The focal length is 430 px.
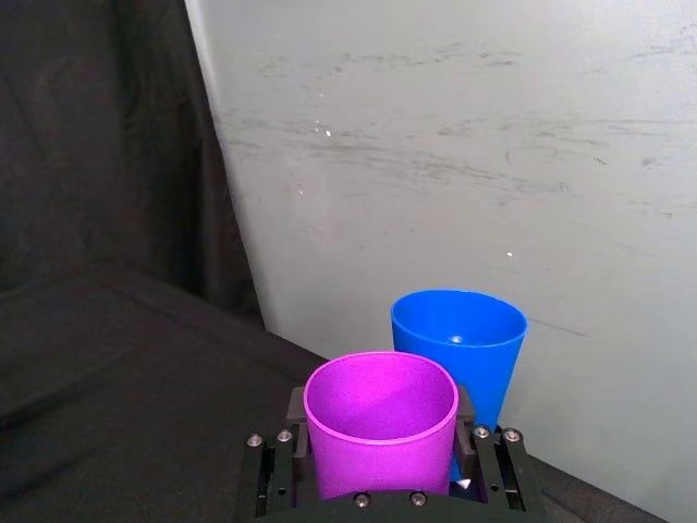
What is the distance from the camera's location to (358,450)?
12.1 centimetres

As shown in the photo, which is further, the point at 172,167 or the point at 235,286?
the point at 235,286

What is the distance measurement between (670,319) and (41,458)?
2.105 feet

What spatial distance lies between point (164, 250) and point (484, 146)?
2.015ft

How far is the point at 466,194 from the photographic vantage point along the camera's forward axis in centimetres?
58.2

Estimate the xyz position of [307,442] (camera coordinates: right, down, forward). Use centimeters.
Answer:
(-1.3, 6.0, 14.3)

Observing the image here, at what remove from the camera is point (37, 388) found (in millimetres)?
451

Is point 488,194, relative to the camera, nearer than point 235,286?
Yes

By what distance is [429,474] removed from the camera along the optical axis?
0.128 meters

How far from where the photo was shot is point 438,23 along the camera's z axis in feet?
1.708

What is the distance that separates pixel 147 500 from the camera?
0.324 m

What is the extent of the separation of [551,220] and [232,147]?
65.0 centimetres

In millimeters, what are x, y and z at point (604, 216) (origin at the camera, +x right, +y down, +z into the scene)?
(289, -52, 478)

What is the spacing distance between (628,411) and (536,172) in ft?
1.086

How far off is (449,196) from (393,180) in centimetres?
9.6

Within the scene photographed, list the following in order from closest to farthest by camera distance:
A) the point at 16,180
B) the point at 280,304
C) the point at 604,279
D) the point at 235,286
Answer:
the point at 604,279 < the point at 16,180 < the point at 235,286 < the point at 280,304

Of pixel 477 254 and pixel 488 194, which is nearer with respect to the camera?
pixel 488 194

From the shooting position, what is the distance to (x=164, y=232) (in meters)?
0.823

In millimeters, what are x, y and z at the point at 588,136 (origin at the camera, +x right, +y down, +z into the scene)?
(260, -136, 459)

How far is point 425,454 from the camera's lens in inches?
4.86

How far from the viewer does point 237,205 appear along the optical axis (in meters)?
0.963

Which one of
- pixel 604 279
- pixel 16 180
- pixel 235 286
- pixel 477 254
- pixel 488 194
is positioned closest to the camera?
pixel 604 279

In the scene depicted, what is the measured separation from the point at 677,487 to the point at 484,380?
0.555 m
